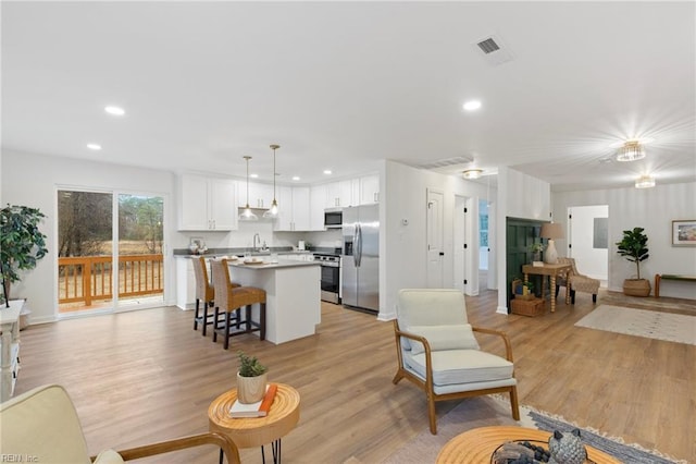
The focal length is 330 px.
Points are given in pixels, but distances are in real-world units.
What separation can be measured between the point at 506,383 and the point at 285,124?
10.4ft

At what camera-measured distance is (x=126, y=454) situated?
4.05 ft

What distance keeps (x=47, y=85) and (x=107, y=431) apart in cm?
269

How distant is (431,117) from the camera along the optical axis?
3.38 meters

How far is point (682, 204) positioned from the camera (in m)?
7.31

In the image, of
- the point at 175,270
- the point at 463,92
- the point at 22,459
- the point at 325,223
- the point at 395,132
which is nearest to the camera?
the point at 22,459

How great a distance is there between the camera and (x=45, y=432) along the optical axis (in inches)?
42.0

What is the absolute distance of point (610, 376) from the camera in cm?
316

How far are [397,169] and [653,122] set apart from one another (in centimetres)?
311

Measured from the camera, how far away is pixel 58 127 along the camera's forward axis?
3699 millimetres

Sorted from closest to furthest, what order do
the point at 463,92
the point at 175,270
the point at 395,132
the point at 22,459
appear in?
the point at 22,459 < the point at 463,92 < the point at 395,132 < the point at 175,270

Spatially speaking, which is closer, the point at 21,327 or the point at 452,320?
the point at 452,320

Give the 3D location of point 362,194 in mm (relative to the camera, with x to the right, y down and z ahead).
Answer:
(288, -737, 6441)

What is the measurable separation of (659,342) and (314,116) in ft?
16.6

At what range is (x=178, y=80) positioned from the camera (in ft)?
8.39

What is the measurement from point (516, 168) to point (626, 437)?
4629 mm

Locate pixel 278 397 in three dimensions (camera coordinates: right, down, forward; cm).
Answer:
(-38, 90, 179)

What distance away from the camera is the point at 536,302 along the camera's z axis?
5.54 m

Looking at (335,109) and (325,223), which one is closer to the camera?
(335,109)

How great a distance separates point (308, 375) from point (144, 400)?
1375mm

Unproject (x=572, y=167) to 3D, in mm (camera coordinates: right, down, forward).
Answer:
(3970, -1144, 5797)

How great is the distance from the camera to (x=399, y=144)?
14.4 feet

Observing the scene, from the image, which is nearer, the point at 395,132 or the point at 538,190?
the point at 395,132
